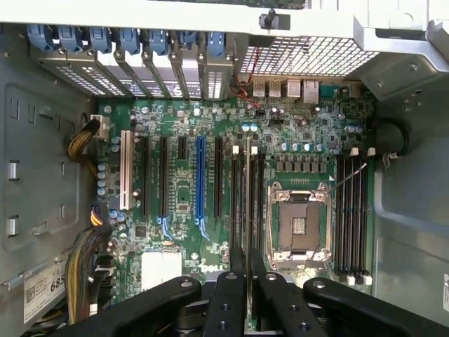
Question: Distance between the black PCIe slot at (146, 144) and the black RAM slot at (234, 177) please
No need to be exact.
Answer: 0.10m.

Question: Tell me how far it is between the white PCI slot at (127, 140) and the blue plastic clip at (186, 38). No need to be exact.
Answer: 0.14m.

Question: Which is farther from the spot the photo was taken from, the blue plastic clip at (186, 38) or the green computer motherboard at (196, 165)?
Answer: The green computer motherboard.

